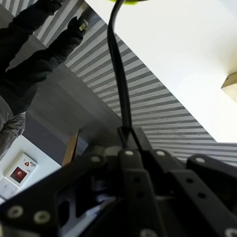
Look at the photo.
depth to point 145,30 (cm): 37.6
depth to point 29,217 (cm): 8.0
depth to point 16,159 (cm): 457.3
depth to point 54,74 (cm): 268.8
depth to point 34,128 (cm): 480.6
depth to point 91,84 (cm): 242.4
